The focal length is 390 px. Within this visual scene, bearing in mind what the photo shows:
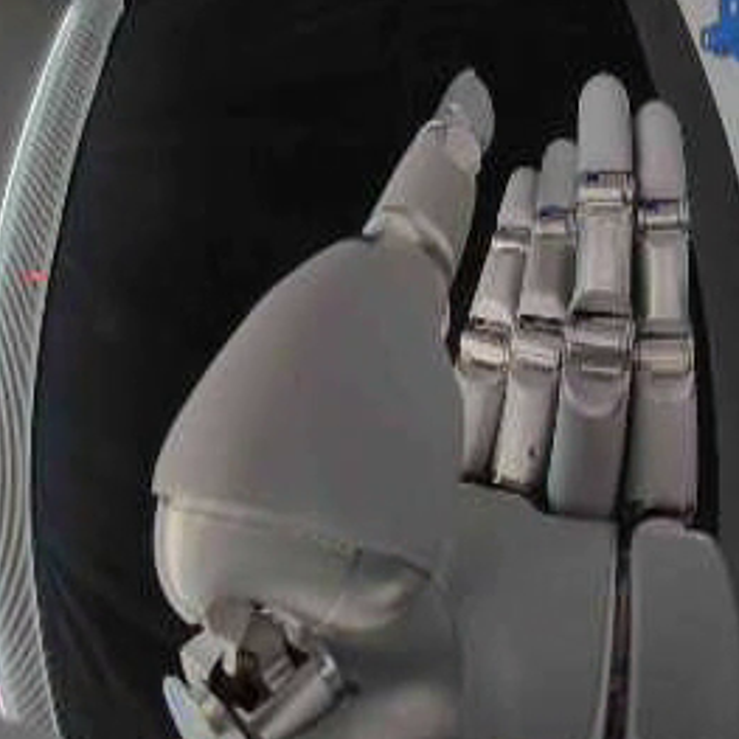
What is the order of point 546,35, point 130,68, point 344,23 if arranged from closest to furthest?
point 546,35
point 344,23
point 130,68

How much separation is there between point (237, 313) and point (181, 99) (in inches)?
25.91

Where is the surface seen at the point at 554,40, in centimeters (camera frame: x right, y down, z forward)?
(37.9, -53.0, 59.4)

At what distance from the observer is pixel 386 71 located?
2.421ft

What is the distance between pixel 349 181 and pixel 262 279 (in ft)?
0.822

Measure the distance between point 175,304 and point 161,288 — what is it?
0.075 metres

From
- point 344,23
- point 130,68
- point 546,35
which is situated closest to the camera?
point 546,35

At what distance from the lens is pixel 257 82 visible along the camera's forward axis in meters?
0.874

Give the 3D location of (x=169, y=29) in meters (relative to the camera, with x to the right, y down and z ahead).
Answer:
(-0.795, -0.962, 1.090)

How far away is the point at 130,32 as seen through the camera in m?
1.223

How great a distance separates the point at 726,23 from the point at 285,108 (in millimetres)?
894

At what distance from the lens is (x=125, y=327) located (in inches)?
37.76

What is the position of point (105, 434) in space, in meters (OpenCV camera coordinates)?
(-0.739, 0.179, 0.956)

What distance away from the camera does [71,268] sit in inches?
43.93

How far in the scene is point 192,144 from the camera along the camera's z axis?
0.937 metres

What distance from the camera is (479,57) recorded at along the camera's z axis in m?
0.657

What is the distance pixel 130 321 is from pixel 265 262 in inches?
18.45

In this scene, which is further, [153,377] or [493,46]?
[153,377]

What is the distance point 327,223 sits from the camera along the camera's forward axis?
0.756m

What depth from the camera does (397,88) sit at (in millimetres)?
724

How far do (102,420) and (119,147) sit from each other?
2.417 ft

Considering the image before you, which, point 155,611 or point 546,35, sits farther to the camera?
point 155,611
